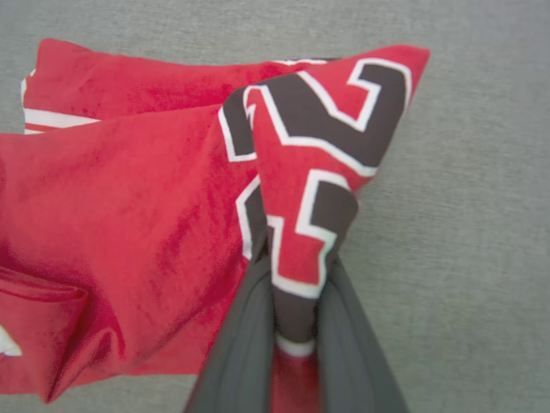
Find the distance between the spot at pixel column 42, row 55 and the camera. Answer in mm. 169 mm
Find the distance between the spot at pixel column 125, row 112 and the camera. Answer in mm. 161 mm
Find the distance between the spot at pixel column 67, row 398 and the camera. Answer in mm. 156 mm
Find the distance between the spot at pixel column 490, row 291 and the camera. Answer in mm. 137 mm
